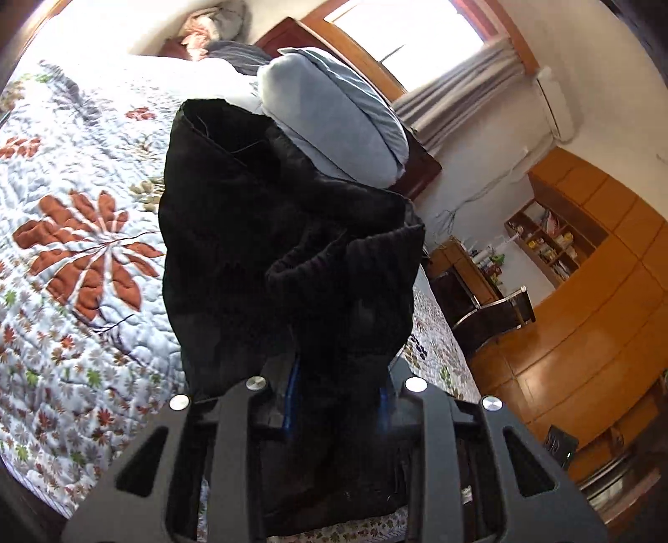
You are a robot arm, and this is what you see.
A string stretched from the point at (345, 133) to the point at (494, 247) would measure 2.5 meters.
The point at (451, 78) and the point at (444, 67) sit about 0.2 meters from each other.
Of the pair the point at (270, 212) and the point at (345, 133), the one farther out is the point at (345, 133).
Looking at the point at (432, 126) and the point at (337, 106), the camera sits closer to the point at (337, 106).
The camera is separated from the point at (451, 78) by 1.5 meters.
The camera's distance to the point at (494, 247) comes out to 2.6 meters.
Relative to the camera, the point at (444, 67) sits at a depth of 1.5 meters.
